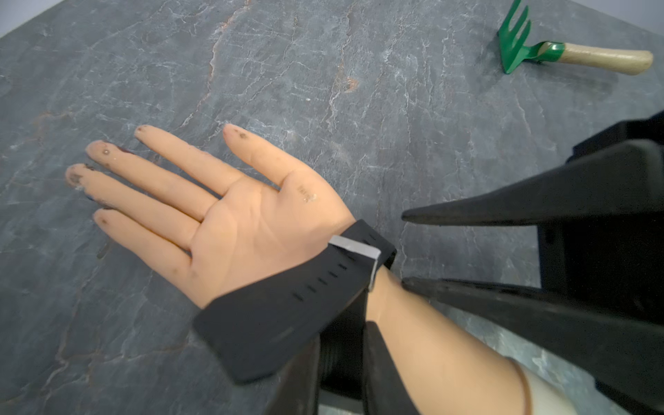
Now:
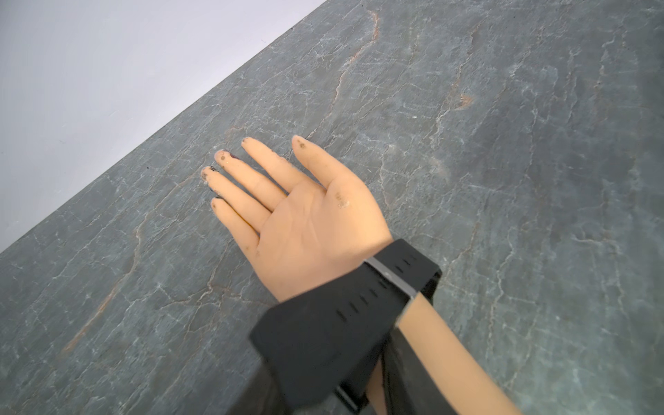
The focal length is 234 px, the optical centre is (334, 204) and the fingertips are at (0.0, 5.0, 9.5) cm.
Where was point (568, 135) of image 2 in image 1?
[430, 116]
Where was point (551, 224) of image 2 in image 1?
[430, 191]
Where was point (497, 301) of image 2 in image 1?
[402, 264]
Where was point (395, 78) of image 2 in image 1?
[280, 55]
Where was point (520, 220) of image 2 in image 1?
[409, 192]
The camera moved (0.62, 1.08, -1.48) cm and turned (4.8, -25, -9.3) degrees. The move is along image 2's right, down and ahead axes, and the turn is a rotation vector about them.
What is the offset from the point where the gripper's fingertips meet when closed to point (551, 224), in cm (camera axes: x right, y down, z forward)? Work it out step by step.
Match in image 1: (430, 191)
Lens distortion: small
With the camera's turn undone = (430, 191) rotated by (-4.8, 25, 9.3) degrees = (587, 242)
Shift in x = 587 − 551 = 36 px
Pixels from centre = 587 − 334 = 253 px
Depth = (focal length × move right − pixels from centre × move ahead) / shift = (234 × 0.62 − 253 × (-1.48)) / 36 = (145.08 − (-374.44)) / 36 = 519.52 / 36 = 14.4 cm
Right of the camera = (x − centre x) × depth / focal length = (551 − 334) × 14.4 / 234 = 13.4 cm
Down from the camera = (y − centre y) × depth / focal length = (224 − 204) × 14.4 / 234 = 1.2 cm
Offset = (right, down, depth) − fingertips = (13.4, 1.2, 14.4) − (0.0, 5.0, 9.5) = (13.4, -3.8, 4.9) cm
Between the fingers? no
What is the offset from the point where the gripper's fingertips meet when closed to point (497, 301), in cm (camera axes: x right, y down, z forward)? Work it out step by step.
Match in image 1: (402, 264)
Lens distortion: small
With the camera's turn undone = (402, 264) rotated by (-4.8, 25, 9.3) degrees = (526, 328)
Shift in x = 526 − 497 = 29 px
Pixels from centre = 526 − 334 = 192 px
Depth = (focal length × move right − pixels from centre × move ahead) / shift = (234 × 0.62 − 192 × (-1.48)) / 29 = (145.08 − (-284.16)) / 29 = 429.24 / 29 = 14.8 cm
Right of the camera ≈ 10.3 cm
Down from the camera ≈ 5.7 cm
Offset = (right, down, depth) − fingertips = (10.3, 5.7, 14.8) − (0.0, 5.0, 9.5) = (10.3, 0.7, 5.3) cm
Between the fingers? no
